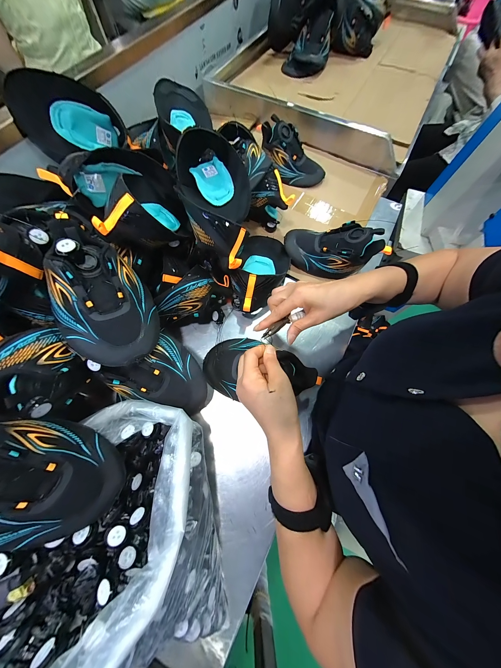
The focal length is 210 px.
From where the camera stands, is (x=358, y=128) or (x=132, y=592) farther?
(x=358, y=128)

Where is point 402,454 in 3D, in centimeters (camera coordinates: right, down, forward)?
(12.6, 10.0, 17.6)

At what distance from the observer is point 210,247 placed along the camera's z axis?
365 millimetres

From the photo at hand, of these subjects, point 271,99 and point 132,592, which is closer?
point 132,592

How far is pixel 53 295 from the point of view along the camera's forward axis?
0.277 metres

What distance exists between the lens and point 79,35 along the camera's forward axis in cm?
94.3

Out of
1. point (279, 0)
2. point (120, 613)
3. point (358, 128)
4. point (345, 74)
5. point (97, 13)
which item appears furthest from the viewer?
point (97, 13)

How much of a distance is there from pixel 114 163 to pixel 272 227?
327 millimetres

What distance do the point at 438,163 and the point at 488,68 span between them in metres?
0.284

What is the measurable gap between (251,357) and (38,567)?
33.4cm

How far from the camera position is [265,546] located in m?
0.326

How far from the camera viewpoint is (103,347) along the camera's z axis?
11.33 inches

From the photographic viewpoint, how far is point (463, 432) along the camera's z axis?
0.534ft

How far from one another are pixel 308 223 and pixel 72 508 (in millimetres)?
677

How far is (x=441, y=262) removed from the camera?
0.316 m

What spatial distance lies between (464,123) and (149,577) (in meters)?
1.944

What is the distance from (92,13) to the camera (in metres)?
1.380

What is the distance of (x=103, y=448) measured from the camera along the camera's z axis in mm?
287

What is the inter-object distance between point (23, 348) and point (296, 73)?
3.881 ft

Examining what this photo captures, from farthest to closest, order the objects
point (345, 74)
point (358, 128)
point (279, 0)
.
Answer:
point (345, 74) > point (279, 0) > point (358, 128)

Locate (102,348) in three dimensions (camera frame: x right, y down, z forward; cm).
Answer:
(-20.1, 2.0, 28.8)

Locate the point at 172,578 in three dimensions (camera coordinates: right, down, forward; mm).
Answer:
(-85, 268, 232)
